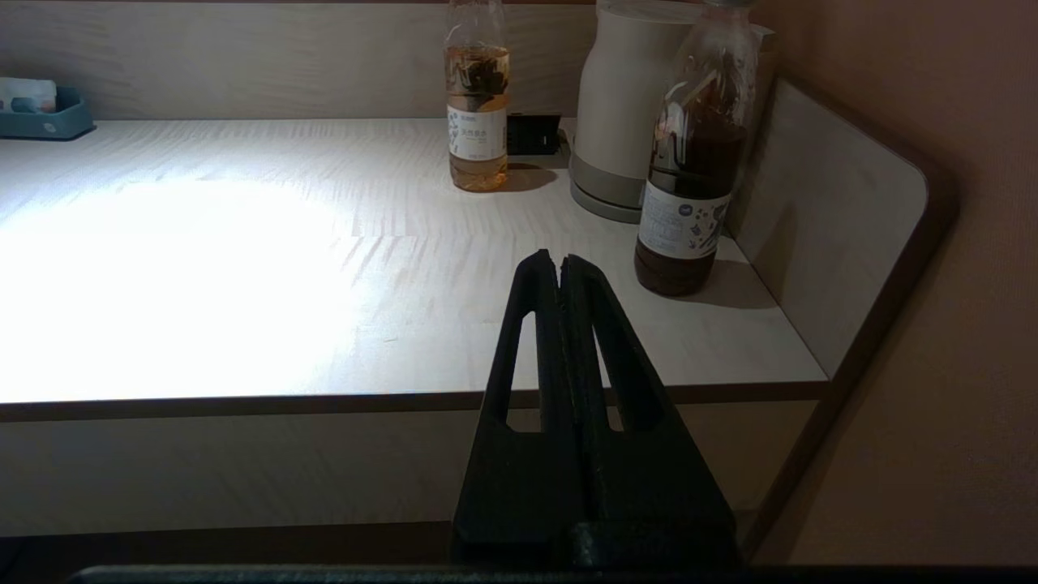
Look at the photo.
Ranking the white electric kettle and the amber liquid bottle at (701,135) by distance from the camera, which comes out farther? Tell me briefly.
The white electric kettle sits farther back.
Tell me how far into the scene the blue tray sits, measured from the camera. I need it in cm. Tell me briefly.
It's 68.1 cm away.
